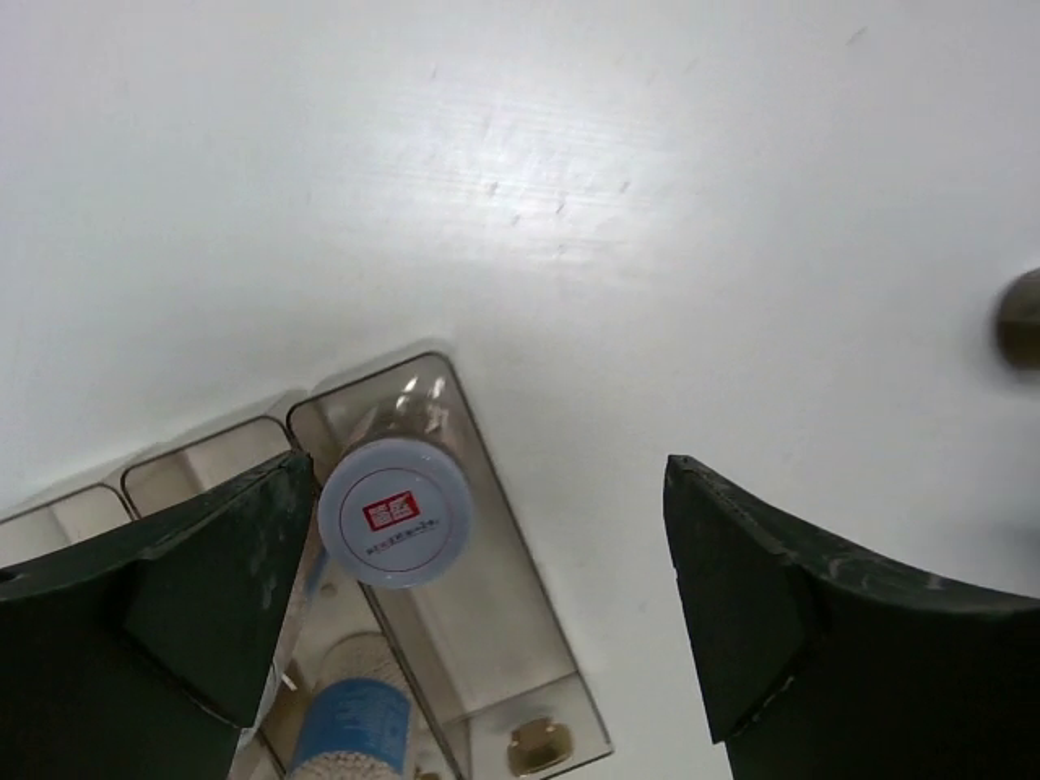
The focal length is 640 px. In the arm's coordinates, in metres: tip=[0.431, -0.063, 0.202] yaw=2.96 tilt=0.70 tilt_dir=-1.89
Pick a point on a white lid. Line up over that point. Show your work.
White lid: at (395, 502)
Where the gripper would land: (460, 359)
Offset right in the picture ≈ -0.030 m
Offset up in the picture ≈ -0.044 m
Picture right, in the arm's axes = (cos(yaw), sin(yaw)) = (cos(2.96), sin(2.96)) = (-0.984, 0.181)
Picture up, in the arm's axes = (-sin(yaw), cos(yaw)) = (-0.181, -0.984)
Move = offset right * picture right + offset up * picture up = -0.030 * (-0.984, 0.181) + (-0.044) * (-0.181, -0.984) = (0.037, 0.038) m
Target = tip + move = (0.431, -0.063) + (0.037, 0.038) = (0.468, -0.025) m
Distance to move = sqrt(0.037^2 + 0.038^2) = 0.053 m
Already lined up (within 0.02 m)? 0.053 >= 0.02, so no
